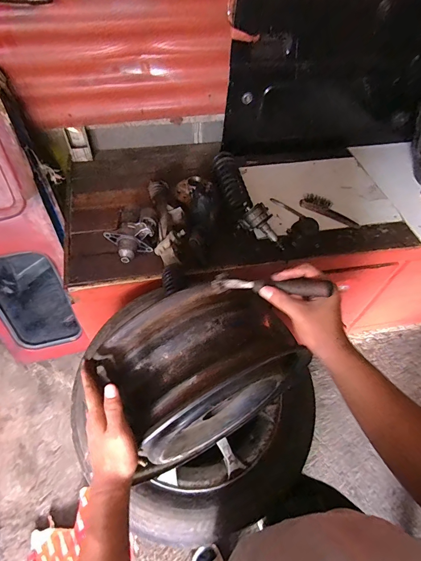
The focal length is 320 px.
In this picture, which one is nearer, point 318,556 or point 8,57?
point 318,556

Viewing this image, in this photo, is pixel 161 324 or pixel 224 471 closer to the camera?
pixel 161 324

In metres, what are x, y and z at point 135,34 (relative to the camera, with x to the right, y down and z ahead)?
(-0.213, -0.700, 0.919)

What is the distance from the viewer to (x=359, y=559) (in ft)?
0.896

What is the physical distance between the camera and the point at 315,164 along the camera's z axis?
4.046 ft

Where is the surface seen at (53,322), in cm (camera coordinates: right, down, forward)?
(-65.2, 17.5, 134.4)

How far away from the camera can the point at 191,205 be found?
100.6cm

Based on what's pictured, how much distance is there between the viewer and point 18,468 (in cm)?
127.5

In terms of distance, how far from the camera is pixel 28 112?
39.94 inches

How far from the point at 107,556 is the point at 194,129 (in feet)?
4.172

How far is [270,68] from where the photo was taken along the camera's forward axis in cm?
103.9

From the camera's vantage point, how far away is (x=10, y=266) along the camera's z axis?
1118 millimetres

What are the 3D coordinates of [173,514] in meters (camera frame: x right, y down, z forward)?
(-0.075, 0.469, 0.649)

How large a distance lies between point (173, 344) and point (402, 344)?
146.3 cm

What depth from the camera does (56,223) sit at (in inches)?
42.77

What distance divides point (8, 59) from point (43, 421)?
1.334 meters

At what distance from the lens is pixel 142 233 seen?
924mm

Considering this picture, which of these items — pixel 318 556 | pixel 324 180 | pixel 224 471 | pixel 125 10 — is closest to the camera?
pixel 318 556

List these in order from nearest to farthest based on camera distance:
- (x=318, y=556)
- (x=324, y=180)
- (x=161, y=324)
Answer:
(x=318, y=556) < (x=161, y=324) < (x=324, y=180)

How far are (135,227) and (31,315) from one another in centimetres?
68.7

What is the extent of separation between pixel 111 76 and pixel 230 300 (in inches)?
35.05

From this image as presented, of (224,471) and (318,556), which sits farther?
(224,471)

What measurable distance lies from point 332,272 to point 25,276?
106.6cm
